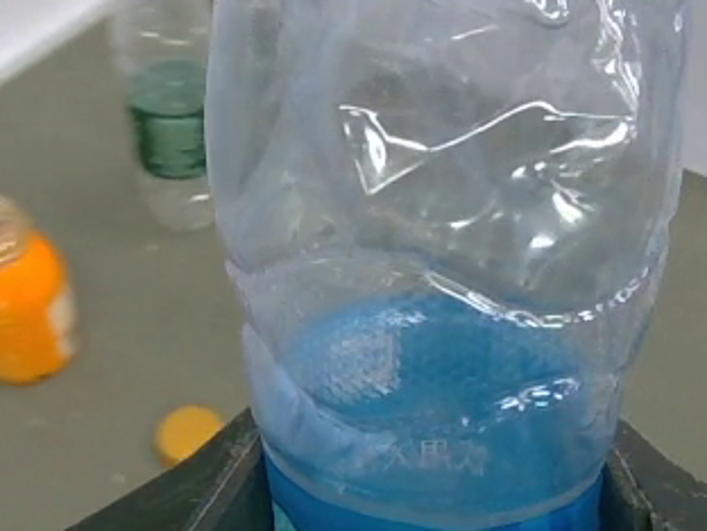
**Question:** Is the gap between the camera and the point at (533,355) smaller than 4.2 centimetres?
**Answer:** No

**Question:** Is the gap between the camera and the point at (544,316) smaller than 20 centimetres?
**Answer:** Yes

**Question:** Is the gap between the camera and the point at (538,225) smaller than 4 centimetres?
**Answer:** No

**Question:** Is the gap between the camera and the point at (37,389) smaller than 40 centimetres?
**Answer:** No

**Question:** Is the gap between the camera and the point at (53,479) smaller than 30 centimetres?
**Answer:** No

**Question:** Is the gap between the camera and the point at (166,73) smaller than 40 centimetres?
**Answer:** No

